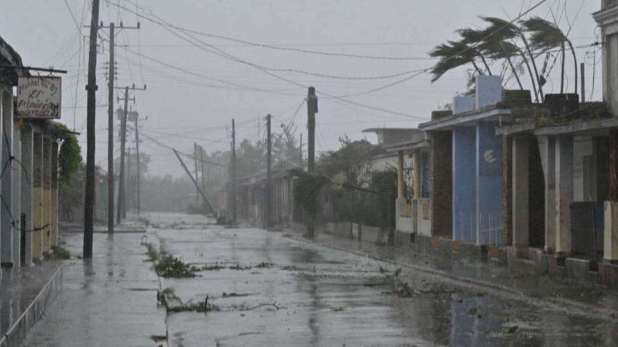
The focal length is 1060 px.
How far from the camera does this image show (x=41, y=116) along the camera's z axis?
20.8 m

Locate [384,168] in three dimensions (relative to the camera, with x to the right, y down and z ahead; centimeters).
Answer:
(358, -25, 5031)

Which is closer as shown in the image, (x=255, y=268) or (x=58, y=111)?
(x=58, y=111)

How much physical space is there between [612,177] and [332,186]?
2887cm

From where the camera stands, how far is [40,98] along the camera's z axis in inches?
818

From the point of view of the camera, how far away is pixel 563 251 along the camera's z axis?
2409 centimetres

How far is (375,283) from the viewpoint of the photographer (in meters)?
22.9

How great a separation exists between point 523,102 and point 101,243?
1844cm

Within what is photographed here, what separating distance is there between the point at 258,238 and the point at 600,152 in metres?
25.8

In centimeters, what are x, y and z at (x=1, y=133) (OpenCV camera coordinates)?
(-617, -81, 2134)

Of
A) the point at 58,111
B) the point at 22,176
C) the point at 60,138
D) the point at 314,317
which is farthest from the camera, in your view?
the point at 60,138

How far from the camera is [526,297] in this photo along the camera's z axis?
19750 millimetres

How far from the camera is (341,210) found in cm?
5200

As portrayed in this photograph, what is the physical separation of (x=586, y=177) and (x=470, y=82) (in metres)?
18.3

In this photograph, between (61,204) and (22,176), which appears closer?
(22,176)

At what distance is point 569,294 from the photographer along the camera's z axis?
20.1 metres

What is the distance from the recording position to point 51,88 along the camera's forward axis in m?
20.8

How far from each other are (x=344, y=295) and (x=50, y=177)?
14.3 metres

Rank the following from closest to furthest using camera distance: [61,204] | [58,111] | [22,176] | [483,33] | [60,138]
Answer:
[58,111] → [22,176] → [60,138] → [483,33] → [61,204]

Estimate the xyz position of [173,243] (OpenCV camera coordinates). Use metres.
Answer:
(-5.53, 2.85, 43.31)

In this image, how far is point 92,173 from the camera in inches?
1271

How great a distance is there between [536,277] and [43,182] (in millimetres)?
13903
